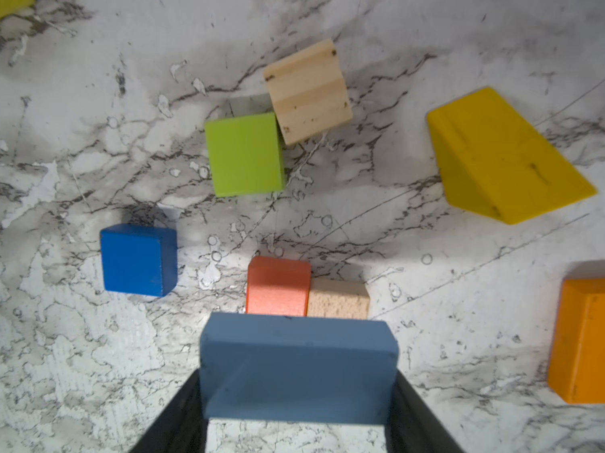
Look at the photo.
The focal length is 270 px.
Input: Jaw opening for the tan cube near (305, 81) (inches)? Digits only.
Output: 1.2
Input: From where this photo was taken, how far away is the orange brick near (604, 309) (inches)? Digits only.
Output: 4.8
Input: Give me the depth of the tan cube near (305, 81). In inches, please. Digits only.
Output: 4.2
